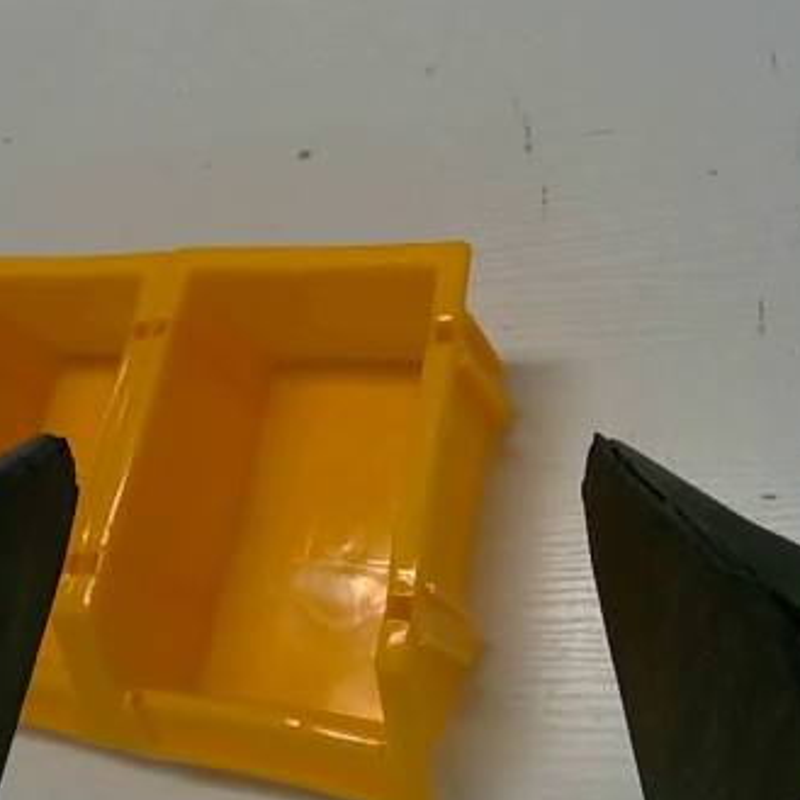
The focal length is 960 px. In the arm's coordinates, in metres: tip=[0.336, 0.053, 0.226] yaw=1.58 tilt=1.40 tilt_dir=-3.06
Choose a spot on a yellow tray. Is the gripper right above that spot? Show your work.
Yellow tray: pixel (283, 414)
Spot straight below the gripper: (580, 686)
Gap right in the picture ≈ -0.114 m
Gap up in the picture ≈ 0.117 m
Picture right, in the arm's axes = (cos(yaw), sin(yaw)) = (cos(1.58), sin(1.58)) = (-0.009, 1.000)
Picture up, in the arm's axes = (-sin(yaw), cos(yaw)) = (-1.000, -0.009)
Move = gap right · picture right + gap up · picture up = -0.114 · (-0.009, 1.000) + 0.117 · (-1.000, -0.009) = (-0.116, -0.115) m
Goal = tip + move = (0.336, 0.053) + (-0.116, -0.115) = (0.220, -0.062) m
Distance to move = √((-0.116)² + (-0.115)²) = 0.163 m
Lined up (within 0.02 m)? 0.163 ≥ 0.02, so no
